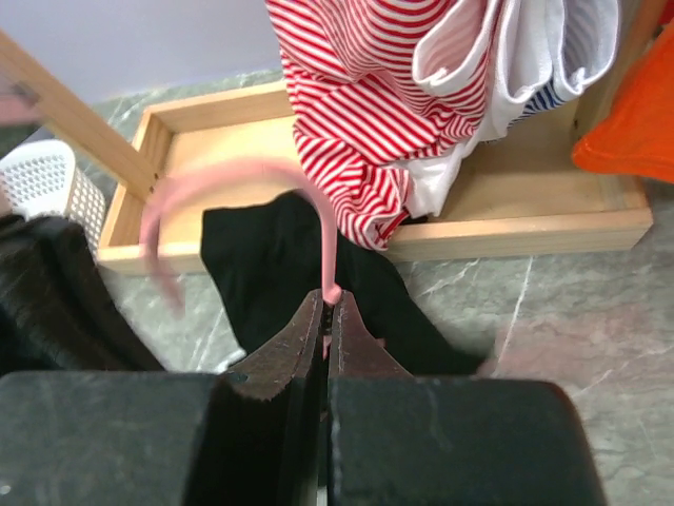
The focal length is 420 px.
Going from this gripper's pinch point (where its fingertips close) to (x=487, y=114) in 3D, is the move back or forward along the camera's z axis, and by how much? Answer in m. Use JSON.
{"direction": "forward", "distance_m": 0.104}

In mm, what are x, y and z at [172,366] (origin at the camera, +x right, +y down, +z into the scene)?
(-191, 127, 455)

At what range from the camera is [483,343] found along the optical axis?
14.94 inches

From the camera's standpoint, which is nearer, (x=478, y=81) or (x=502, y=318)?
(x=478, y=81)

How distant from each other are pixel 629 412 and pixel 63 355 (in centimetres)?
38.7

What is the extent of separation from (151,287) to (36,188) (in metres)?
0.274

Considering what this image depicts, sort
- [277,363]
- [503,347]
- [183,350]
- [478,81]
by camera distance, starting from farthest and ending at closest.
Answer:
1. [183,350]
2. [503,347]
3. [478,81]
4. [277,363]

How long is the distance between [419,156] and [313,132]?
0.106 metres

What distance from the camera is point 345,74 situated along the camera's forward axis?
0.370m

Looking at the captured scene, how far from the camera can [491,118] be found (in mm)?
256

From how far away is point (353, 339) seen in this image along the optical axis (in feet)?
0.321

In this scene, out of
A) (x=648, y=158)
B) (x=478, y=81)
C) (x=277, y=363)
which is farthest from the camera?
(x=648, y=158)

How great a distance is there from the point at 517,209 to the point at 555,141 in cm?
9.2

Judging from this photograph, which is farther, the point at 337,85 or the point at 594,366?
the point at 337,85

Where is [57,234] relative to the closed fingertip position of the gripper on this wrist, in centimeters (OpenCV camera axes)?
(-10.9, -2.5, 1.3)

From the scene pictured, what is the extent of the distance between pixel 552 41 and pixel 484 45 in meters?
0.031

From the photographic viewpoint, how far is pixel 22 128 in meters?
0.145

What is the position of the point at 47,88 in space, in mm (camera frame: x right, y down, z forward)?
(-291, -159, 400)

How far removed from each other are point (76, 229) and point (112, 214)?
373mm

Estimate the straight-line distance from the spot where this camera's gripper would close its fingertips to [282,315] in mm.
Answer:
269

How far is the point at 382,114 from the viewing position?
1.245 ft

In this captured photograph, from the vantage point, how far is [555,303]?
0.378 meters

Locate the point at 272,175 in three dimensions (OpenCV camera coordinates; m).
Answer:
(-0.091, -0.094, 0.517)

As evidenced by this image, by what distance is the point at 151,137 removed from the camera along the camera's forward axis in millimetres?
564

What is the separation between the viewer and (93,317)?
17.2cm

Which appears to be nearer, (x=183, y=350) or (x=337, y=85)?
(x=337, y=85)

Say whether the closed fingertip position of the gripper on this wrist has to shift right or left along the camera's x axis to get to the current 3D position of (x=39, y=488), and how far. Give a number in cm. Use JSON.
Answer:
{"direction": "left", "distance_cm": 1.6}
